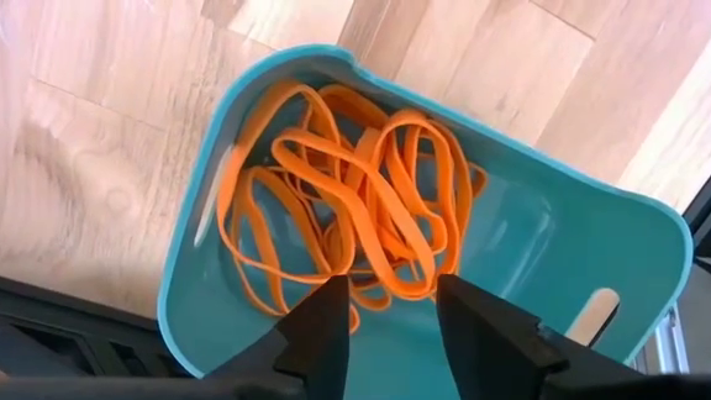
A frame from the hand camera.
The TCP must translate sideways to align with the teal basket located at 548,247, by 8 cm to the right.
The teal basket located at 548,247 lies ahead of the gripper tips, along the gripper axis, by 7 cm.
